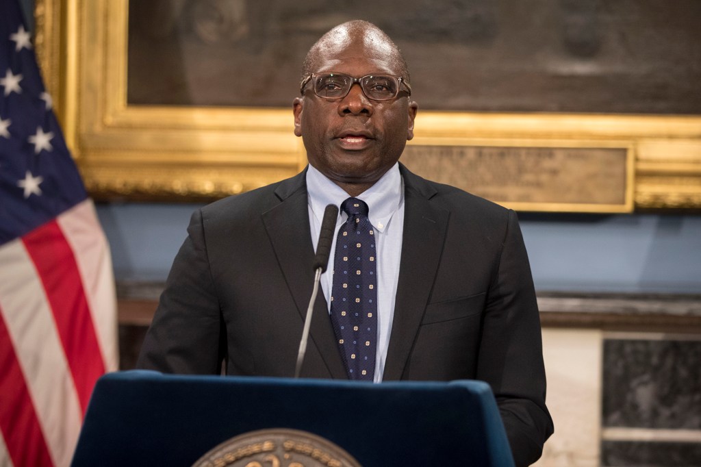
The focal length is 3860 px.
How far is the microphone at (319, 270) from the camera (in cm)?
517.2
